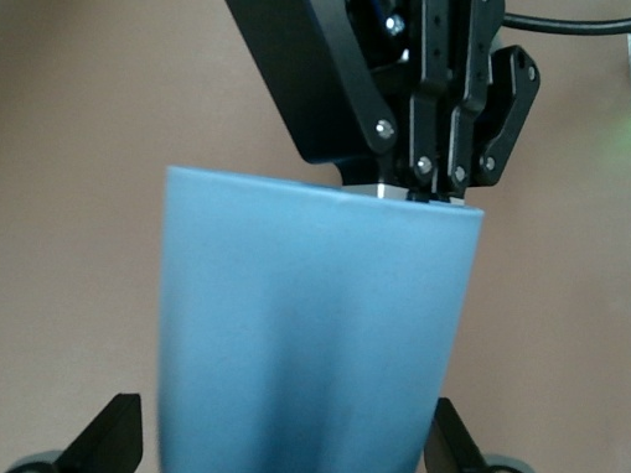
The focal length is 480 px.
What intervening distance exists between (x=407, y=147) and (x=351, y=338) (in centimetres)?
5.5

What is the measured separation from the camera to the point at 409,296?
0.374 feet

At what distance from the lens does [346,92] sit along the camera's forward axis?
0.123 meters

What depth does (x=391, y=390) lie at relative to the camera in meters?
0.118

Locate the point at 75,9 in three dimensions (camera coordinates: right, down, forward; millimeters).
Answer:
(-293, -277, 572)

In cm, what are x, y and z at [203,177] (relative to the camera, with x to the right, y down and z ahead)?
(-2.4, -1.3, 10.3)

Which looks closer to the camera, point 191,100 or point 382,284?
point 382,284

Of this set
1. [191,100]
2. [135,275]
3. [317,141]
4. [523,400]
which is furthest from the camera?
[191,100]

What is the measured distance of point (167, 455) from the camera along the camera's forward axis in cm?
12.6

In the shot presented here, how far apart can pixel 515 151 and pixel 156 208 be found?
47.4cm

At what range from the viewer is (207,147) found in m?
0.550

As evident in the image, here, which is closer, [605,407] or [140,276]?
[140,276]

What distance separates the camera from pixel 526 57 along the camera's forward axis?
168 mm

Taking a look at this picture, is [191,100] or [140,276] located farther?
[191,100]

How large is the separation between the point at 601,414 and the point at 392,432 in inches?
21.54

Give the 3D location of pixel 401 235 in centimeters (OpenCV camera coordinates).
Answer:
(1.9, 0.0, 10.9)

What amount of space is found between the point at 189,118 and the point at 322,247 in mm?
497

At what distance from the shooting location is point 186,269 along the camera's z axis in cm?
11.4

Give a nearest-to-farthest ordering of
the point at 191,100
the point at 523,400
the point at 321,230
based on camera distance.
the point at 321,230
the point at 523,400
the point at 191,100

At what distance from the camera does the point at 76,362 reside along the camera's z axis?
0.445 metres

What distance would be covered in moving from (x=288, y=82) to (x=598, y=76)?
0.798 meters

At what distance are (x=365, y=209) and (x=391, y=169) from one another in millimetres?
31

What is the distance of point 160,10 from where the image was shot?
1.969ft
